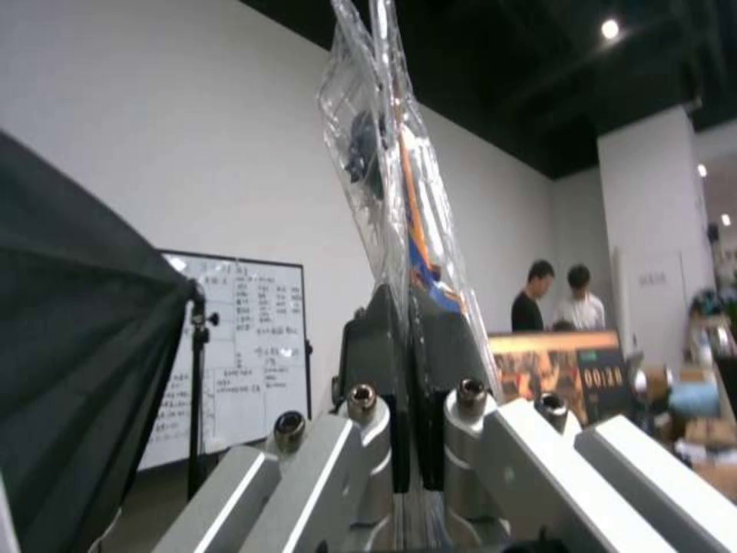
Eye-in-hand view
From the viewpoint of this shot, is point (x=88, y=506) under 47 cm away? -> nope
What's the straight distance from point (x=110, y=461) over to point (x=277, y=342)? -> about 176.5 cm
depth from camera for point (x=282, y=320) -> about 255.8 cm
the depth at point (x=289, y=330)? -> about 254.9 cm
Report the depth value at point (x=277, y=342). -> about 249.2 cm
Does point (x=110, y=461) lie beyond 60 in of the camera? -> nope
